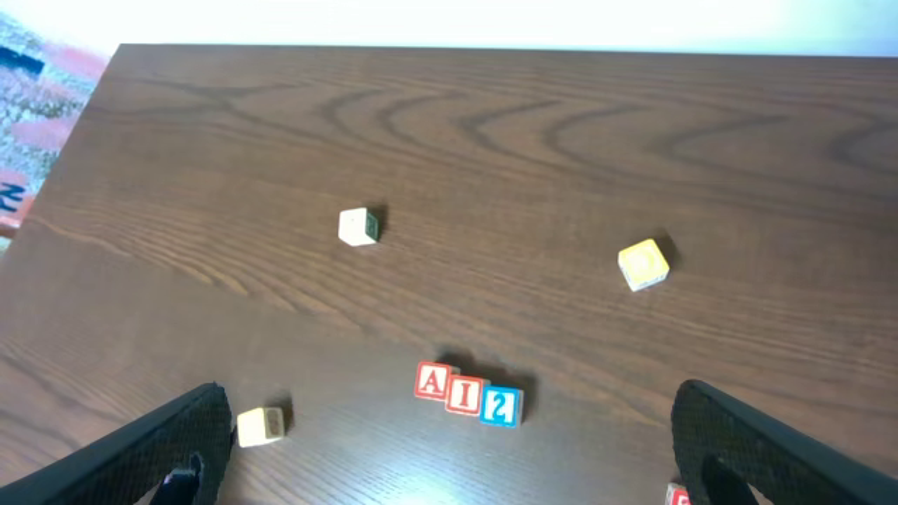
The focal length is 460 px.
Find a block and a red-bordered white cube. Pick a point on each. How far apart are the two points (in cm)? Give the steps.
Block: at (640, 260), depth ≈ 37.1 cm
Red-bordered white cube: at (466, 386), depth ≈ 38.5 cm
Offset in the image plane ≈ 17.7 cm
Depth offset = 38.5 - 37.1 = 1.4 cm
Total distance = √(offset in the image plane² + depth offset²) = √(17.7² + 1.4²) = 17.8 cm
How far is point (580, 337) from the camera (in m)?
0.396
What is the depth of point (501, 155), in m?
0.479
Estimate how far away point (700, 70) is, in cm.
43.6
